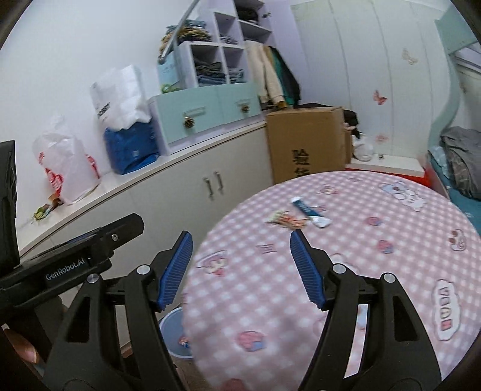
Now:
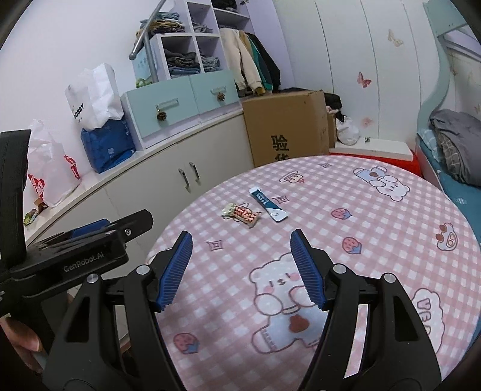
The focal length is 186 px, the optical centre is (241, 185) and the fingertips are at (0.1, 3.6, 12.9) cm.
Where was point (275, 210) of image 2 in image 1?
[317, 218]
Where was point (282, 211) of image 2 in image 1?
[324, 218]
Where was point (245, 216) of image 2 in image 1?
[292, 222]
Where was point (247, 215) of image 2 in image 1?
[294, 221]
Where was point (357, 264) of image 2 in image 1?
[392, 261]
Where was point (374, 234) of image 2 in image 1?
[401, 238]
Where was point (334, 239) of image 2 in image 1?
[370, 241]
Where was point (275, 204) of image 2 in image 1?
[316, 212]
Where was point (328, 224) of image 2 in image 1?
[364, 230]
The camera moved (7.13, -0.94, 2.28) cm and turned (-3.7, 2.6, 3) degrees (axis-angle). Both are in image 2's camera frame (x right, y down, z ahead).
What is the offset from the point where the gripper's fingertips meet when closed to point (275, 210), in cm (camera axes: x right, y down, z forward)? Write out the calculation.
In image 1: (317, 218)
Lens distortion: too large to triangulate
Estimated depth ≈ 29.7 cm
Right of the camera = (x − centre x) × depth / focal length = (275 − 241) × 29.7 / 186 = 5.4 cm
Down from the camera = (y − centre y) × depth / focal length = (210 − 185) × 29.7 / 186 = 4.0 cm
Offset = (right, down, depth) − fingertips = (5.4, 4.0, 29.7) − (0.1, 3.6, 12.9) = (5.3, 0.4, 16.8) cm
Between the fingers? no
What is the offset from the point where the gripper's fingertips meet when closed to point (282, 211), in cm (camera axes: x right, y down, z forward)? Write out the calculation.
In image 1: (324, 218)
Lens distortion: too large to triangulate
Estimated depth ≈ 29.2 cm
Right of the camera ≈ 6.7 cm
Down from the camera ≈ 4.2 cm
Offset = (right, down, depth) − fingertips = (6.7, 4.2, 29.2) − (0.1, 3.6, 12.9) = (6.6, 0.6, 16.3) cm
Between the fingers? no
